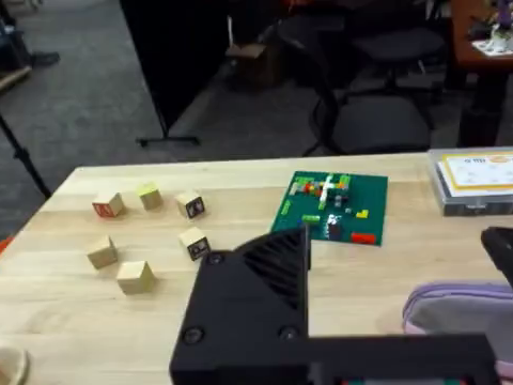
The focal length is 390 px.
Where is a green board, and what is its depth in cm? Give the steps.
Position in the image: (331, 206)
Endpoints: (281, 201), (385, 211)
Size in pixels = √((385 − 281)² + (211 − 201)²) = 104 px
Real size ≈ 16.2 cm
Depth = focal length × real size / size in pixels = 390 × 16.2 / 104 = 60.8 cm
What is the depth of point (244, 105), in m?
3.230
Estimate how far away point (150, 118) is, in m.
3.187
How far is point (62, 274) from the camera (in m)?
0.532
